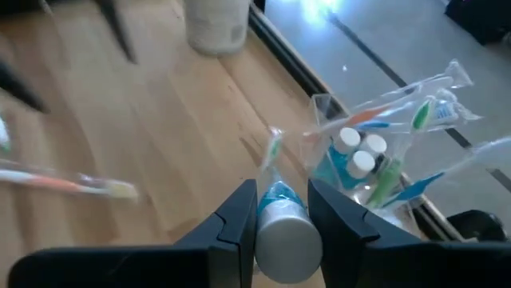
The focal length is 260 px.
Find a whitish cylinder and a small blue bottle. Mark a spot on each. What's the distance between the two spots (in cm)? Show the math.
Whitish cylinder: pixel (216, 24), depth ≈ 38.6 cm
Small blue bottle: pixel (283, 220), depth ≈ 8.0 cm
Gap in the image plane ≈ 21.4 cm
Depth gap = 38.6 - 8.0 = 30.6 cm
Distance = √(gap in the image plane² + depth gap²) = √(21.4² + 30.6²) = 37.3 cm
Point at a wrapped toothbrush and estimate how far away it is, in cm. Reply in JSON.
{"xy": [68, 183], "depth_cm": 30.0}
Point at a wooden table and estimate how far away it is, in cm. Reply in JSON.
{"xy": [160, 136], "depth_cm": 35.1}
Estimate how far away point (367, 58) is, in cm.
182.8
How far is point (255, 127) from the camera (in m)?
0.378
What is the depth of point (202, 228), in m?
0.065
